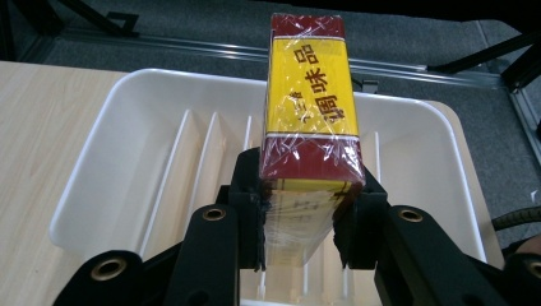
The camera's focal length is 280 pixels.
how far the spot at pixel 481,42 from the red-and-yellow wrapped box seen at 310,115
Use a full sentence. The real-world distance between the spot at pixel 481,42 and the red-and-yellow wrapped box seen at 310,115 is approximately 170.8 centimeters.
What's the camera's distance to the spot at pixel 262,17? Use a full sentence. The camera is separated from the spot at pixel 262,17 by 140.1 centimeters.
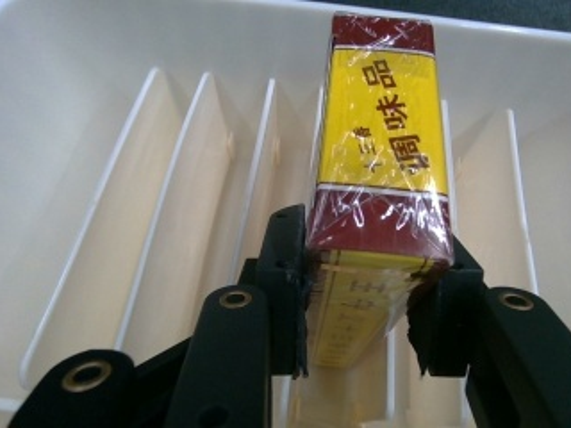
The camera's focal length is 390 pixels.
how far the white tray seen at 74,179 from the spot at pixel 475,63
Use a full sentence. The real-world distance between the white tray seen at 74,179 and the spot at pixel 475,63 is approximately 17.8 centimeters.
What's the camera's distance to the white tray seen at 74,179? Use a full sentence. The camera is separated from the white tray seen at 74,179 by 18.0 centimeters.
